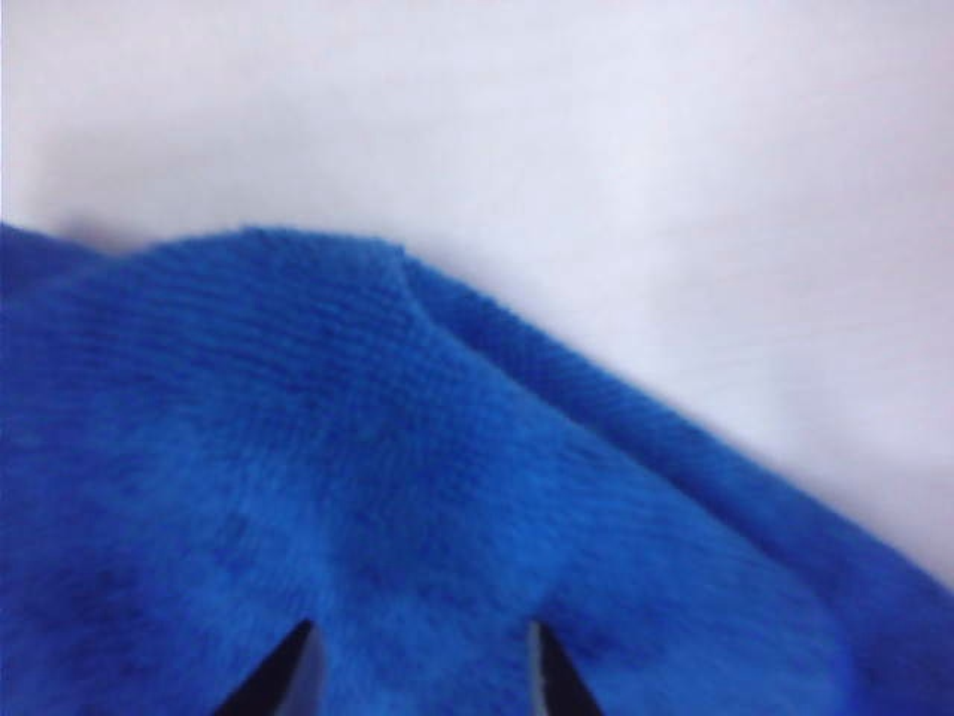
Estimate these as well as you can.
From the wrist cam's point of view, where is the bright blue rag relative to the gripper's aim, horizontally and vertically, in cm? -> left by 2.7 cm; up by 1.5 cm
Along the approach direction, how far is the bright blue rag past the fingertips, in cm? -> ~2.7 cm
